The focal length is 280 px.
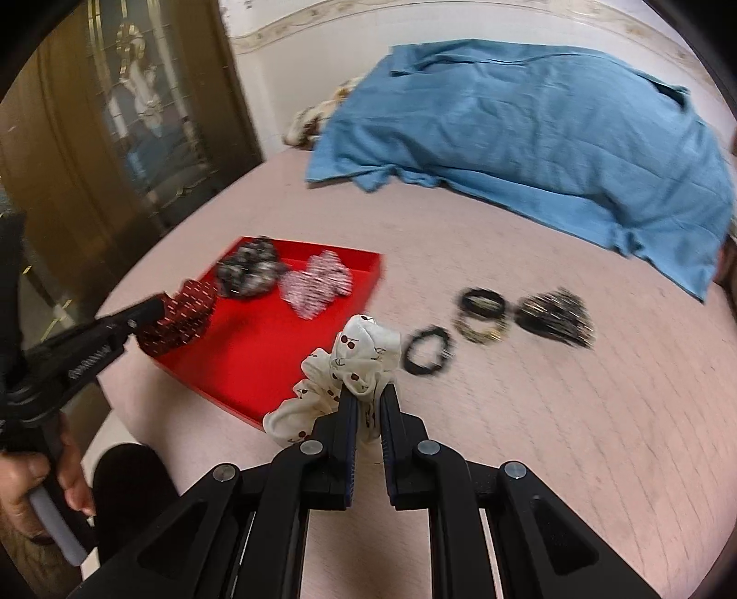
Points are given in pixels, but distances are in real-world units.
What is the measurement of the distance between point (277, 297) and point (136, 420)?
0.839 feet

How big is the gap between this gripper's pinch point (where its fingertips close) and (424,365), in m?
0.15

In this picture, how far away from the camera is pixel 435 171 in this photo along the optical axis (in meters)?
0.52

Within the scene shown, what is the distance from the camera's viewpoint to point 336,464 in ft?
0.24

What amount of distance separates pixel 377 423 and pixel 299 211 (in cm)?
47.8

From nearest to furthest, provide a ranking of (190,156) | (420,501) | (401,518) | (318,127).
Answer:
(420,501), (401,518), (318,127), (190,156)

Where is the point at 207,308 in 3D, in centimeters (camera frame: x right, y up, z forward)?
(-13.1, 0.8, 21.2)

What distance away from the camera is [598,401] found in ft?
0.68

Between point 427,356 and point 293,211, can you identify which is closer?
point 427,356

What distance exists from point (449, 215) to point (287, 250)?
10.54 inches

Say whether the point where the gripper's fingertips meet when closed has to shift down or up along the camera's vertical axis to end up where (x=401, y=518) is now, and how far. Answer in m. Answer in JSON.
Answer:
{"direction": "down", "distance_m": 0.118}

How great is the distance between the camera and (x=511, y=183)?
0.43 meters

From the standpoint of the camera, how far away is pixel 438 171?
515 millimetres

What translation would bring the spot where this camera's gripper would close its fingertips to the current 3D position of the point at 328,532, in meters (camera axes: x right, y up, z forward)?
(-0.029, -0.133, 0.046)

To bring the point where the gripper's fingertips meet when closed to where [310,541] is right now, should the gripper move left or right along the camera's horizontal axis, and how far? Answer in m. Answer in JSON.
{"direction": "left", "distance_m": 0.044}

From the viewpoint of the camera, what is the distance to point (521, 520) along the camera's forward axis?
0.04 meters

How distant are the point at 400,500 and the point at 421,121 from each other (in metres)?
0.60

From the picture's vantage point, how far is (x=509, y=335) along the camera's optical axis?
27.8 centimetres

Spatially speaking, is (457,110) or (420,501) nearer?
(420,501)

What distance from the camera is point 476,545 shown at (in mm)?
42

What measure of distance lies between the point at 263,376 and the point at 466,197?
0.46 meters

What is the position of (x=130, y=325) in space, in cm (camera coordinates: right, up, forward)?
(-15.9, -0.5, 14.3)

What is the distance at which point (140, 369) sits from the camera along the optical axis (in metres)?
0.30

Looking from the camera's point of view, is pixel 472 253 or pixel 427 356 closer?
pixel 427 356

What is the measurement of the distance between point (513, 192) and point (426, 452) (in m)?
0.52

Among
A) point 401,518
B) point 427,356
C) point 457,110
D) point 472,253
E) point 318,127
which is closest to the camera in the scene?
point 401,518

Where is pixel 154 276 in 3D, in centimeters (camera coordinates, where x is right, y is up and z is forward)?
(-42.7, 8.6, 45.7)
